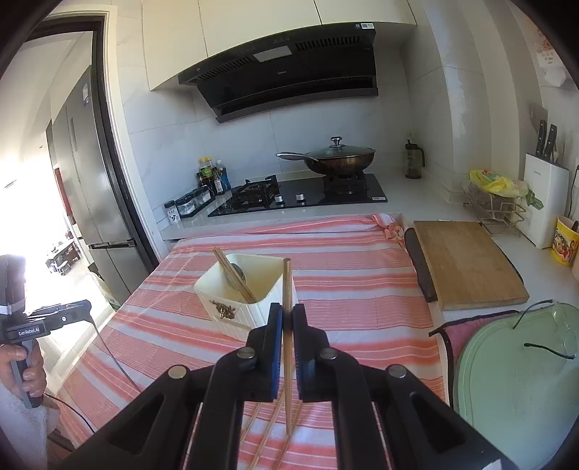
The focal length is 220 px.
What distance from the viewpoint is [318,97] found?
90.4 cm

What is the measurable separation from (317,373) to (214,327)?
441 mm

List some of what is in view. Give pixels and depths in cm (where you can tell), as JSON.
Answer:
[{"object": "wok", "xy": [340, 159], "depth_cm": 76.4}, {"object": "green board", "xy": [517, 379]}, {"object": "wooden chopstick", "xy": [287, 343]}, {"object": "wooden cutting board", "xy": [466, 260], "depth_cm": 34.7}, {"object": "knife block", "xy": [546, 202]}]

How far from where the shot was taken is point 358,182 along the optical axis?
2.792ft

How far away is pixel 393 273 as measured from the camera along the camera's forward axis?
48.1 cm

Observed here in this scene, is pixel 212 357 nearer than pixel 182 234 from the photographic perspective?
Yes

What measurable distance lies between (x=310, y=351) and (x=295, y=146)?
1237 mm

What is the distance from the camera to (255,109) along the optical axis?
100.2 cm

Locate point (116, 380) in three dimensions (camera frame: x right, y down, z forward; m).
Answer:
(-0.384, 0.297, 0.326)

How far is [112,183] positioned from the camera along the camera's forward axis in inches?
31.35

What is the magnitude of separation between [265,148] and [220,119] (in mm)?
323

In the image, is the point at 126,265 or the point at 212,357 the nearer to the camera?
the point at 212,357

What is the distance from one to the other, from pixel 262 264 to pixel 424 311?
0.34 m

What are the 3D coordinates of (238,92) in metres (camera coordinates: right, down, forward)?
(-0.240, -0.798, 0.898)

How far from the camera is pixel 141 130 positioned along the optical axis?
2.531ft

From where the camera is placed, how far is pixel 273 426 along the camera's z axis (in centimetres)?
25.2

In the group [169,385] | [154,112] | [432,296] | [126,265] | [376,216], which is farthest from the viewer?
[126,265]

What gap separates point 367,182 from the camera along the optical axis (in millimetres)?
931
